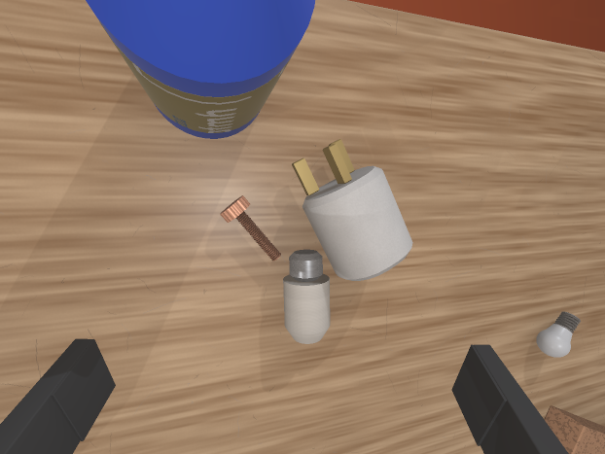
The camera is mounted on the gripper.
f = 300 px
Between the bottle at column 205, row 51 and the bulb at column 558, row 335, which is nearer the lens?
The bottle
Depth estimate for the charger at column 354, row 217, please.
Approx. 12.9 cm
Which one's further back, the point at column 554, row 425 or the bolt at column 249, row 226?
The point at column 554, row 425
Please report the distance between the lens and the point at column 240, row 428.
Approx. 16.5 cm
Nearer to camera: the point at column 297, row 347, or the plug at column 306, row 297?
The plug at column 306, row 297
